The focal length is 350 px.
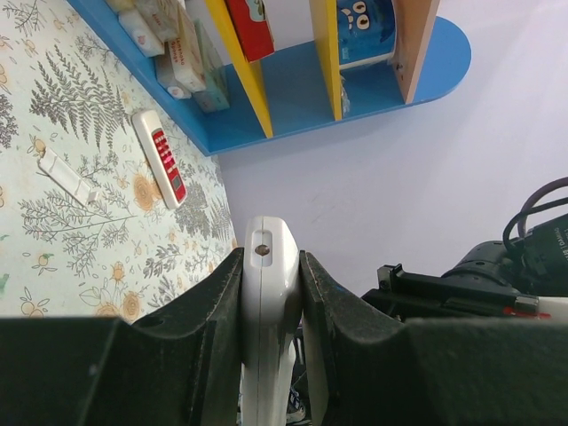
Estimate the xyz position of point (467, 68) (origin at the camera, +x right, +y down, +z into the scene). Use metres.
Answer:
(0.348, -0.270, 0.631)

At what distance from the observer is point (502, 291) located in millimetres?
188

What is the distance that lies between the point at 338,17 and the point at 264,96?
190 millimetres

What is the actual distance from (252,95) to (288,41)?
29.8cm

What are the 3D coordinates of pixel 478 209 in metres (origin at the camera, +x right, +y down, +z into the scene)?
(0.450, -0.014, 0.771)

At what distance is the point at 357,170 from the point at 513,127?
13.72 inches

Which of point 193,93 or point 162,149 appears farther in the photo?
point 193,93

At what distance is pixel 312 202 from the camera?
0.82 meters

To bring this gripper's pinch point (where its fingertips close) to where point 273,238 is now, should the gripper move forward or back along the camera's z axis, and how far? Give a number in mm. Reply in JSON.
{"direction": "back", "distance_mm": 24}

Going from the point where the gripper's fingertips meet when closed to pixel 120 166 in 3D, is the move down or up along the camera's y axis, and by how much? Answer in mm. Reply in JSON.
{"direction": "up", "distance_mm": 74}

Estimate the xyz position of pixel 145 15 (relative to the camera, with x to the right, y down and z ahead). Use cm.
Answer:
(-16.3, -24.9, 42.7)

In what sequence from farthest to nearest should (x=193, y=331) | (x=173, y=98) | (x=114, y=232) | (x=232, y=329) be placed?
(x=173, y=98), (x=114, y=232), (x=232, y=329), (x=193, y=331)

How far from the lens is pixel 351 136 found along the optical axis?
2.617ft

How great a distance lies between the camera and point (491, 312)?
0.18 m

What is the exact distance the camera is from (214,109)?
69.9cm

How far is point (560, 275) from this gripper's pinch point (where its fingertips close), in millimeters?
193

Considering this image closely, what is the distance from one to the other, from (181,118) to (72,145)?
0.28 meters

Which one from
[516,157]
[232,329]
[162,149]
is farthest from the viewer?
[516,157]

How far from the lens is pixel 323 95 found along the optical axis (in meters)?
0.67

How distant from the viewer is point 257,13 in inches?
18.03

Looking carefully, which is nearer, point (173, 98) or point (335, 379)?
point (335, 379)

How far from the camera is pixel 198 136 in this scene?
64.5 centimetres

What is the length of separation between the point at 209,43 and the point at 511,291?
627 mm

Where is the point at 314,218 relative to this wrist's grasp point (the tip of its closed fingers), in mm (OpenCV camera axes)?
(89, -12, 668)

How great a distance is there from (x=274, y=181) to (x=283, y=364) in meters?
0.71

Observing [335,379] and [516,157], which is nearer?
[335,379]

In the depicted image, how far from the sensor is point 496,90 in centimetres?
75.4
